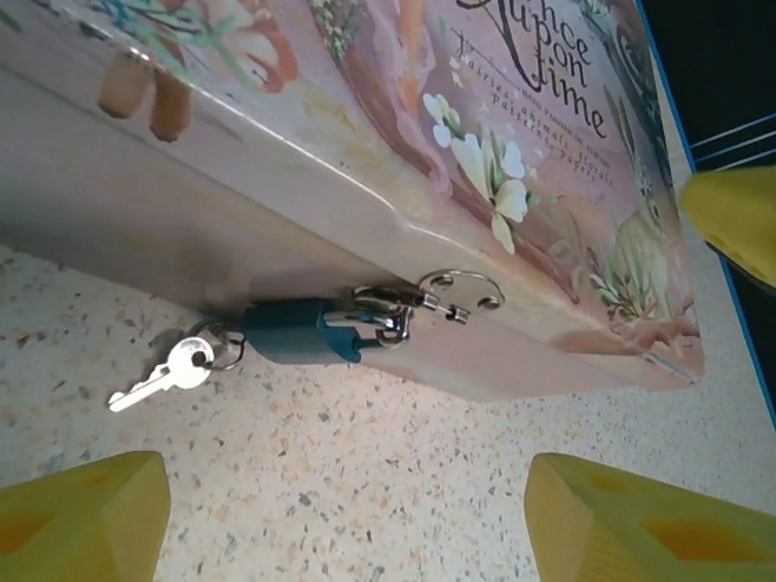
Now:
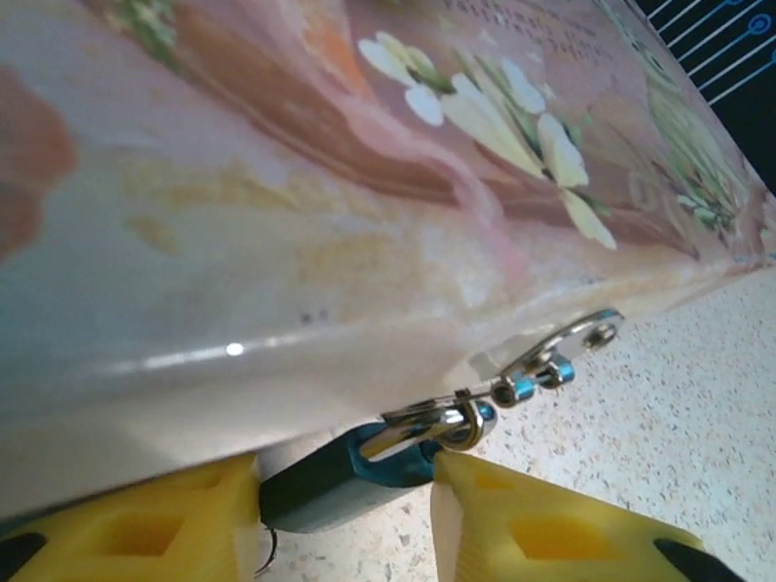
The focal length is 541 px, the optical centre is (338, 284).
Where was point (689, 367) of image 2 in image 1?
[626, 416]
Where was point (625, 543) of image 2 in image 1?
on the gripper
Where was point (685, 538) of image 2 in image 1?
on the gripper
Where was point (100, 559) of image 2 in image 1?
on the gripper
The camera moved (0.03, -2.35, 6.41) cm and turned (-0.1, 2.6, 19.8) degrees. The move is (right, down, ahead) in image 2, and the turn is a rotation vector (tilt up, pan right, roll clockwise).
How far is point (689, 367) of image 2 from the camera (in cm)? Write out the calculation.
Same point in image 1: (626, 416)
Lens distortion: small
Without the rotation = (626, 416) rotated by (0.1, -2.6, -19.8) degrees = (622, 313)
Disparity in x = 622 − 689 = -67 px
Pixels from centre = 622 − 338 = 284 px
Depth = (focal length × move right − pixels from centre × move ahead) ÷ disparity = (541 × 0.03 − 284 × 6.41) ÷ (-67) = (16.23 − 1820.44) ÷ (-67) = -1804.21 ÷ (-67) = 26.9 cm
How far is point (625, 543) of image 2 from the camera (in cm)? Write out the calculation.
Same point in image 1: it moves with the camera, so can't triangulate
Depth ≈ 6.2 cm
